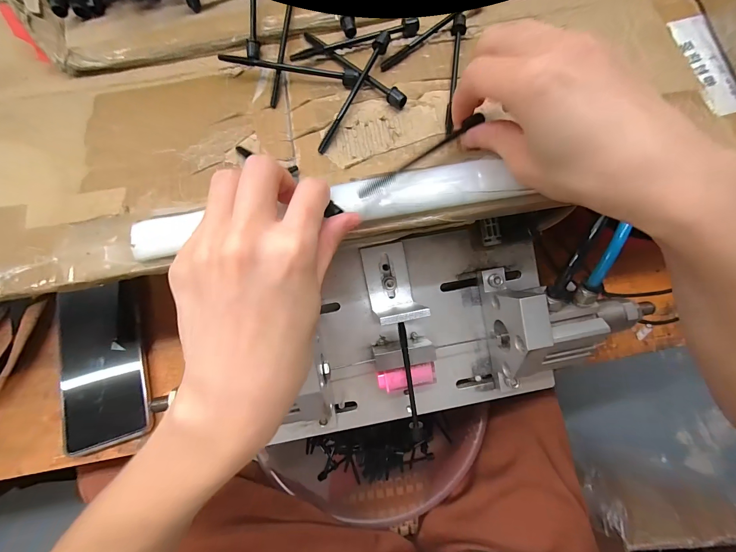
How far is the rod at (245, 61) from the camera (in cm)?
23.5
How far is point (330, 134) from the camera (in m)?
0.219
